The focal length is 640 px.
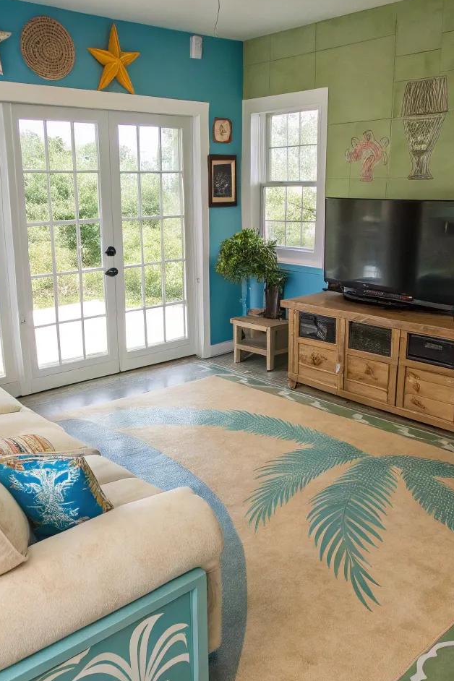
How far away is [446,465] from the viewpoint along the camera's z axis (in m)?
3.61

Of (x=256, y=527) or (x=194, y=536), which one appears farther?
(x=256, y=527)

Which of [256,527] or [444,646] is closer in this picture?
[444,646]

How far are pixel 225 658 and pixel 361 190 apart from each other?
3677mm

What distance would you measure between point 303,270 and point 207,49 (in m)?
2.02

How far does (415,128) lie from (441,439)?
7.00 feet

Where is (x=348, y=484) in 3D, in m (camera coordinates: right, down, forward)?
(0.64, 0.77, 3.39)

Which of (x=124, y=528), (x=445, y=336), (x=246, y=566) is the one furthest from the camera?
(x=445, y=336)

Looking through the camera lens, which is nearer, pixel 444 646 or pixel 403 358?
pixel 444 646

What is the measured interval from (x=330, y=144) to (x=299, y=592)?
3.66 m

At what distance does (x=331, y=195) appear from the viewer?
517cm

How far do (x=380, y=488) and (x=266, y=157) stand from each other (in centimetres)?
348

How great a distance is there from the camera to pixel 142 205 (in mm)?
5343

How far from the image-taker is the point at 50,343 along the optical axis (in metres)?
4.96

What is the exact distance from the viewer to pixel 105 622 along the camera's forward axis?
1.56 meters

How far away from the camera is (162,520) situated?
68.4 inches

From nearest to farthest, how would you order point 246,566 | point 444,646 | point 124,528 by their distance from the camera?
1. point 124,528
2. point 444,646
3. point 246,566

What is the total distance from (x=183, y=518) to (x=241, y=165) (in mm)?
4649

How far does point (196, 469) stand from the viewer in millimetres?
3586

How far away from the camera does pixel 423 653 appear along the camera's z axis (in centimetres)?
218

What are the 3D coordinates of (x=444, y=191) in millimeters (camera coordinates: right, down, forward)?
(1468, -1005, 4384)

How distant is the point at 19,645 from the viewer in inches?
55.2

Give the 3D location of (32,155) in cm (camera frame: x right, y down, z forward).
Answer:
(-139, -132, 462)
